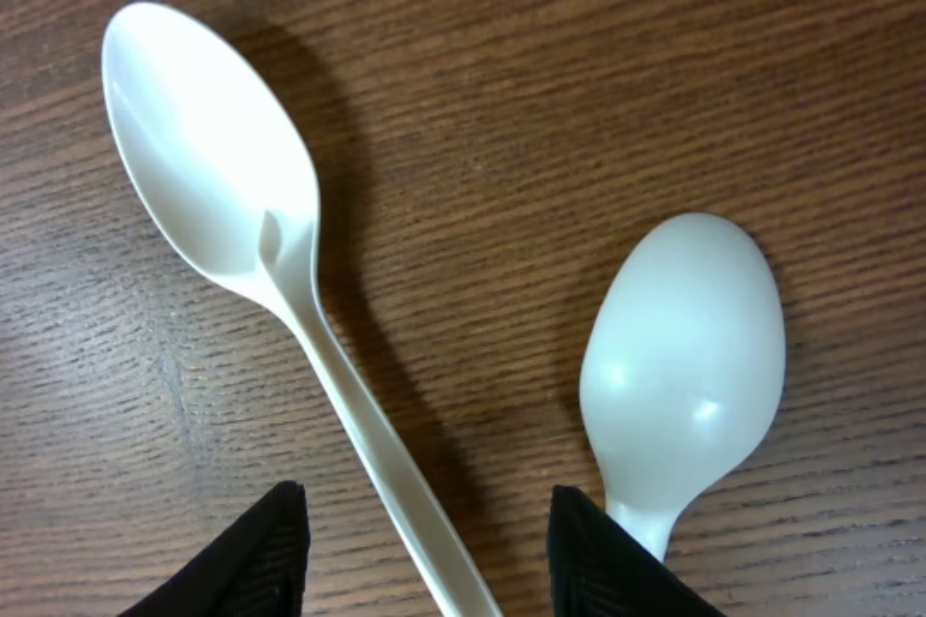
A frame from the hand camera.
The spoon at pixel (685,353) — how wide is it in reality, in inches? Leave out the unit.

1.9

